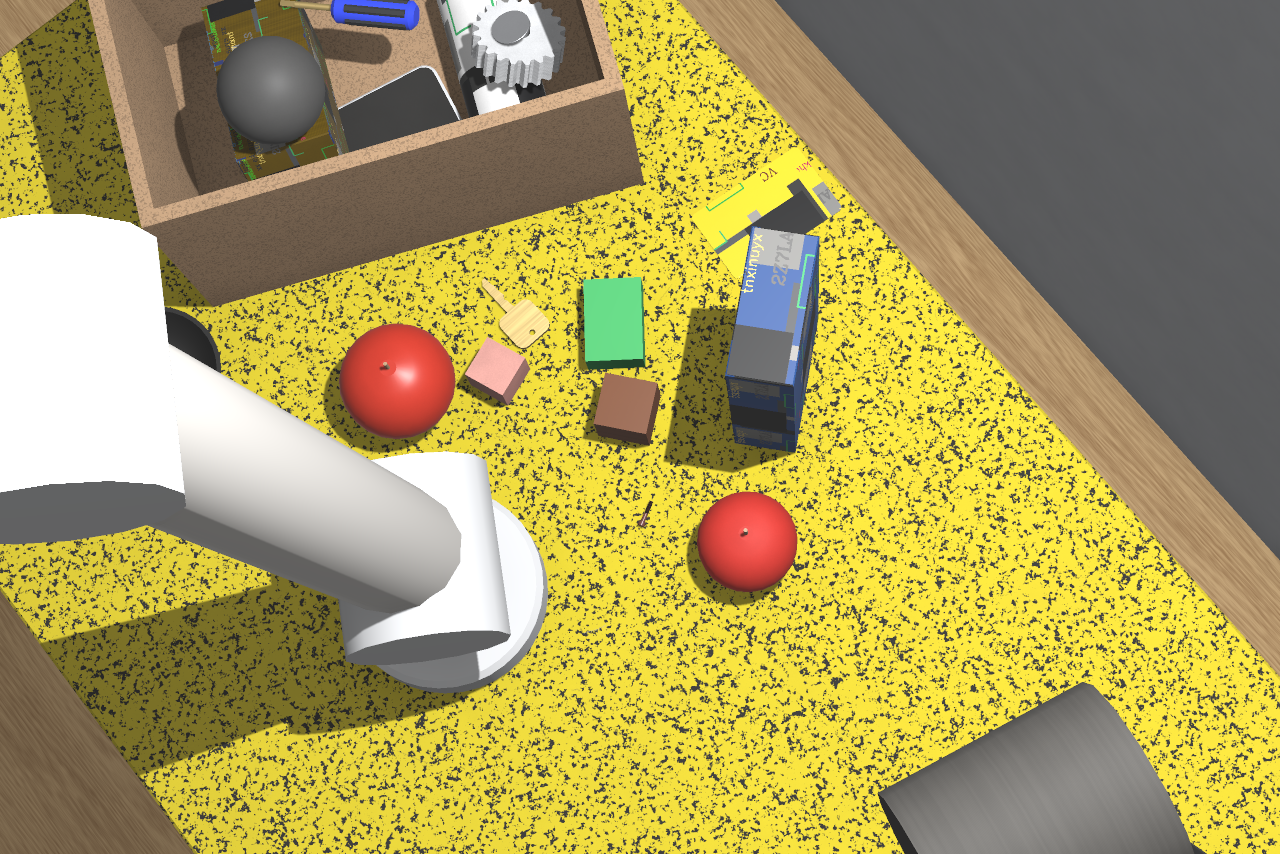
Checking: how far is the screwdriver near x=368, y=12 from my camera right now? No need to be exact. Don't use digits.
one hundred forty-eight centimetres
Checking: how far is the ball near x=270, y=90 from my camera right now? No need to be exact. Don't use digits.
one hundred thirty-nine centimetres
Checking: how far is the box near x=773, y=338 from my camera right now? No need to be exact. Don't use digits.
one hundred thirty-two centimetres
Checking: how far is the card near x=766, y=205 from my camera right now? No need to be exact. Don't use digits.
one hundred fifty-three centimetres
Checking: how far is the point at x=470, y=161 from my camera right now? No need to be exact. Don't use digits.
one hundred forty-two centimetres
